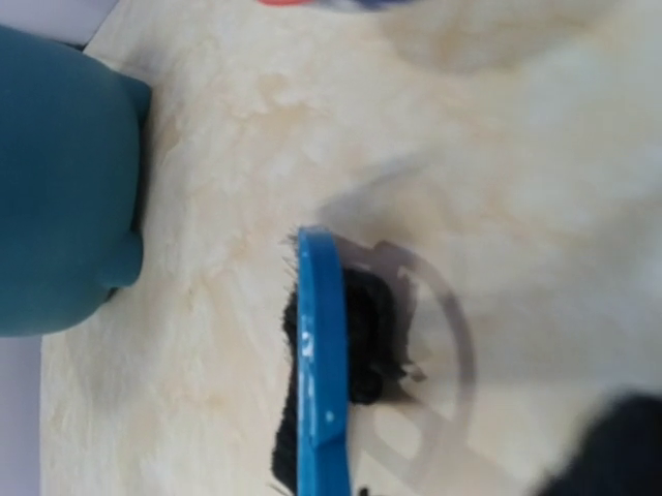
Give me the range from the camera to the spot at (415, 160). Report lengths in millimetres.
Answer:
It's about 162 millimetres away.
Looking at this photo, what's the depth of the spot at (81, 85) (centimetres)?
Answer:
29.2 centimetres from the camera.
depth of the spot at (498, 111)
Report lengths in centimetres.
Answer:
It's 14.0 centimetres away.
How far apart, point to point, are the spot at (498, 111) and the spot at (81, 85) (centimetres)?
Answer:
Roughly 25.4 centimetres in a straight line.
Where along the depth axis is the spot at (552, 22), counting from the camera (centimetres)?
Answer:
Somewhere near 12.9 centimetres.
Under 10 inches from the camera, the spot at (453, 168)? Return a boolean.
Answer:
true
